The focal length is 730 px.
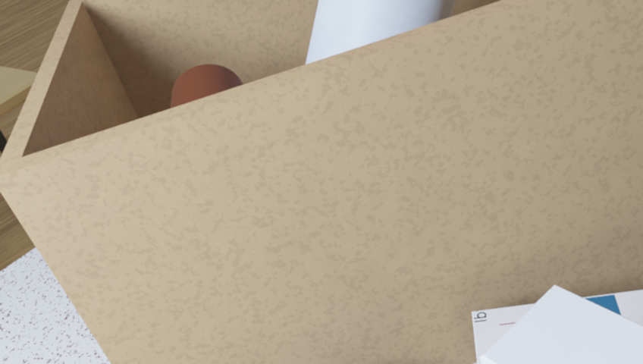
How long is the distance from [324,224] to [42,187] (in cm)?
13.9

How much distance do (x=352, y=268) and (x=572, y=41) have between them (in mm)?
162

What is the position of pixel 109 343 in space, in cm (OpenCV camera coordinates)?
(-11.6, 8.9, 40.1)

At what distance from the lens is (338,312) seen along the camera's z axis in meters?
0.414

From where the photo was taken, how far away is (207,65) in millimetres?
490

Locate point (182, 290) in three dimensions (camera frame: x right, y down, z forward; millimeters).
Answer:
(-74, 58, 389)

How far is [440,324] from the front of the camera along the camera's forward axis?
0.432 meters

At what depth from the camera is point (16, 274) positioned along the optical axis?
0.678 metres

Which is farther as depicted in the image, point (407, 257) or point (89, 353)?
point (89, 353)

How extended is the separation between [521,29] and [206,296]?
0.211 meters

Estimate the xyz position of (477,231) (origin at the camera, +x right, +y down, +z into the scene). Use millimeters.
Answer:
(85, 27, 399)

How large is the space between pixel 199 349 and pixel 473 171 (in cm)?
18.2

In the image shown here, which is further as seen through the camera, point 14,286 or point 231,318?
point 14,286

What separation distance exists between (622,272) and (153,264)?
27.1cm

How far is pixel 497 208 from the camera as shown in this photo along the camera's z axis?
0.393 meters

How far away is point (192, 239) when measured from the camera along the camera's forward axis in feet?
1.223

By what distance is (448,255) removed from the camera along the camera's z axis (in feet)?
1.327

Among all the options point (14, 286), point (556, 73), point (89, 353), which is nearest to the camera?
point (556, 73)

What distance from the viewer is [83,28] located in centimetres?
52.4

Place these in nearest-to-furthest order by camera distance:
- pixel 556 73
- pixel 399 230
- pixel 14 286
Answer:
pixel 556 73 < pixel 399 230 < pixel 14 286

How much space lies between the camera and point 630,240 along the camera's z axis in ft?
1.376

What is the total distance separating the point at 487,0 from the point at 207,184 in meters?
0.339

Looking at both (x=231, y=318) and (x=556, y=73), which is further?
(x=231, y=318)
